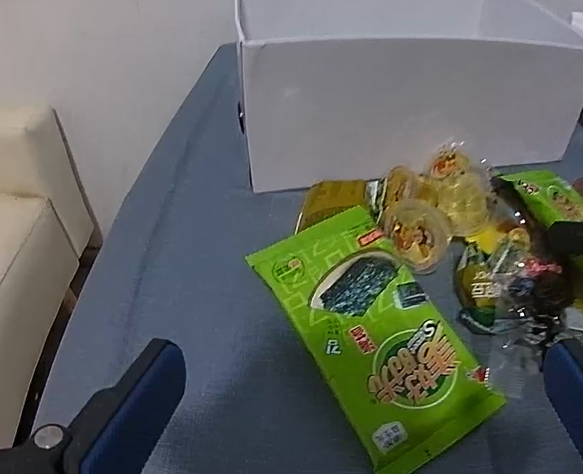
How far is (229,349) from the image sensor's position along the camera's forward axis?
9.43 inches

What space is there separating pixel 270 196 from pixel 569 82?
25.5cm

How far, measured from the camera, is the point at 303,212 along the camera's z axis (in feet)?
0.995

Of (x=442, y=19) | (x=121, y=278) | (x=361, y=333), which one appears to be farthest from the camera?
(x=442, y=19)

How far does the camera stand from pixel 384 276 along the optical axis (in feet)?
0.769

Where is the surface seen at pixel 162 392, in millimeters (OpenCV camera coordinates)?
(-33, 38, 101)

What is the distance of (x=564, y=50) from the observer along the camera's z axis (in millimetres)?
258

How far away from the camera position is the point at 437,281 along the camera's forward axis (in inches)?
10.48

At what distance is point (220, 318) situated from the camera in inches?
10.01

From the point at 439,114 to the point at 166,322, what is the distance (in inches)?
9.13

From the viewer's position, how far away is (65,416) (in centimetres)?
21.1

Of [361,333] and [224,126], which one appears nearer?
[361,333]

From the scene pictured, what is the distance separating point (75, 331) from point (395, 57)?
0.267m

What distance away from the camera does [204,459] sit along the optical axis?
19.7cm

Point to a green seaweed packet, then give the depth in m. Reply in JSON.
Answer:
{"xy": [376, 335], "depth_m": 0.218}

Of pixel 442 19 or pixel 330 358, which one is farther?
pixel 442 19

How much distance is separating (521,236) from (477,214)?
4.5cm

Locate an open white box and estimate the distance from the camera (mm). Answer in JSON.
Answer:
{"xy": [413, 94], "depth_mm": 279}

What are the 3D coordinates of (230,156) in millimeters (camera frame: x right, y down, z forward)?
(-52, -66, 359)
